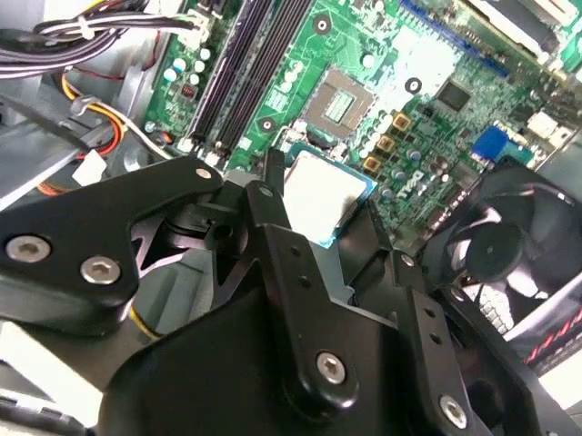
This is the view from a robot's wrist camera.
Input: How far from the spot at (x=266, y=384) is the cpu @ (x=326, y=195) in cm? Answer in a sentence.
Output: The cpu @ (x=326, y=195) and the spot at (x=266, y=384) sit about 9.5 centimetres from each other.
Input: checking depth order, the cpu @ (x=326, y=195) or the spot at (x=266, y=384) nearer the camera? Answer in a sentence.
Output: Of the cpu @ (x=326, y=195) and the spot at (x=266, y=384), the camera is closer to the spot at (x=266, y=384).
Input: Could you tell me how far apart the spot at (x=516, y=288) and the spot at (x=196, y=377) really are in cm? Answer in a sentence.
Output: A straight line from the spot at (x=516, y=288) to the spot at (x=196, y=377) would be 18.3 centimetres long.
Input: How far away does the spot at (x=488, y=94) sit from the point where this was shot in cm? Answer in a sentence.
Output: In camera coordinates, the spot at (x=488, y=94) has a depth of 25.2 centimetres.
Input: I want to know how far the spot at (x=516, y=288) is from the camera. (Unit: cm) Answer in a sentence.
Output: The spot at (x=516, y=288) sits 18.4 centimetres from the camera.
